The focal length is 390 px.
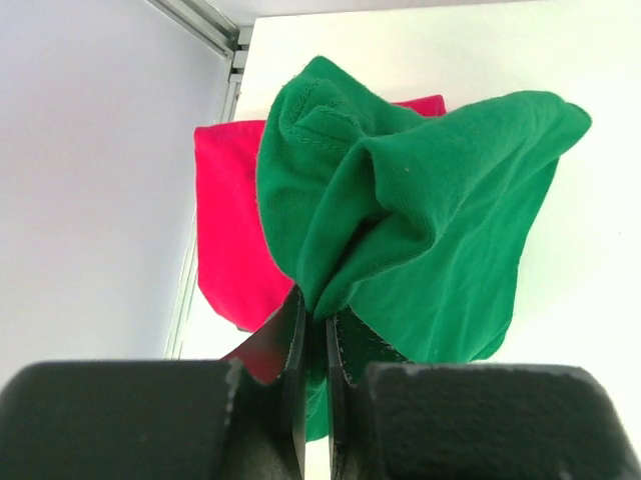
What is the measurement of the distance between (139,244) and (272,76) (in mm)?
257

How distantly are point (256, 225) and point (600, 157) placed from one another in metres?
0.282

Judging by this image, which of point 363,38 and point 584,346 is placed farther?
point 363,38

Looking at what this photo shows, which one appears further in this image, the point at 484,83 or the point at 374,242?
the point at 484,83

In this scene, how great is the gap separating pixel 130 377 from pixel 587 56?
36.9 centimetres

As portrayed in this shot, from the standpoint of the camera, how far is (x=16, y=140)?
13.43 inches

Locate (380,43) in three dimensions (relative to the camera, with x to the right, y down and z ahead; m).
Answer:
(0.060, -0.185, 0.361)

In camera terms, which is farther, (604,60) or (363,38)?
(363,38)

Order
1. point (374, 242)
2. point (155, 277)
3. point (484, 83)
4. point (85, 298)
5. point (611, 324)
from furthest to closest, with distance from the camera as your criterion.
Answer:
point (155, 277) > point (85, 298) > point (484, 83) > point (611, 324) > point (374, 242)

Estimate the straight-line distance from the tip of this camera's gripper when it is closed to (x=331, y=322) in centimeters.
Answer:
4.9

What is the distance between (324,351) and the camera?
0.112m

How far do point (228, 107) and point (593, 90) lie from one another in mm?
378

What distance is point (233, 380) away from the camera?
0.034 meters

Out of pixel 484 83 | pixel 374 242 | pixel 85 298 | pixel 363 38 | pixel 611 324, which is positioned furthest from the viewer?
pixel 85 298

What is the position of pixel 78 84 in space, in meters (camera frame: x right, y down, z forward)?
(-0.232, -0.152, 0.376)

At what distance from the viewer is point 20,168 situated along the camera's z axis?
34.9 cm

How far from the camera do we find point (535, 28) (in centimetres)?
30.3

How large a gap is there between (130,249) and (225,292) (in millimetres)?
161

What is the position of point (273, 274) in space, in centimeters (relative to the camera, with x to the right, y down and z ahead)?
(-4.0, 3.1, 36.2)

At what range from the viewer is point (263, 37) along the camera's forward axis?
0.425 meters

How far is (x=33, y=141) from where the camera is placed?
0.353 m

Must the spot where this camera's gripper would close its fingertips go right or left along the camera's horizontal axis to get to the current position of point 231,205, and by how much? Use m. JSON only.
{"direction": "left", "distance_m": 0.079}

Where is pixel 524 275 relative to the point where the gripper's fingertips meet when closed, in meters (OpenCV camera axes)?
(0.165, 0.010, 0.150)

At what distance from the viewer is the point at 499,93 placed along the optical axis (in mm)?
311

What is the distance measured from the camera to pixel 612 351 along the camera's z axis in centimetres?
27.3

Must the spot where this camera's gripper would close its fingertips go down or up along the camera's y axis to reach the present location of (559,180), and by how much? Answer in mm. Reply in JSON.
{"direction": "up", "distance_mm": 63}

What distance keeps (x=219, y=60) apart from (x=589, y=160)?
0.438 metres
